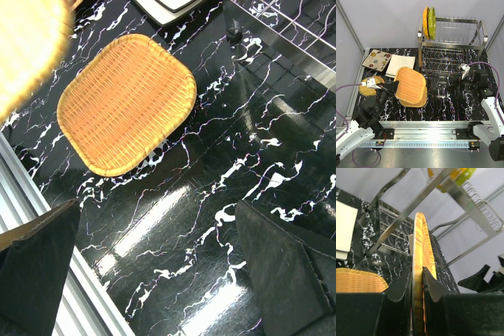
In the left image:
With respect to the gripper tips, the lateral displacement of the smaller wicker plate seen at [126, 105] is 49 mm left.
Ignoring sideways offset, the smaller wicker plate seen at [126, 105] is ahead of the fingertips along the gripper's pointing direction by 266 mm.
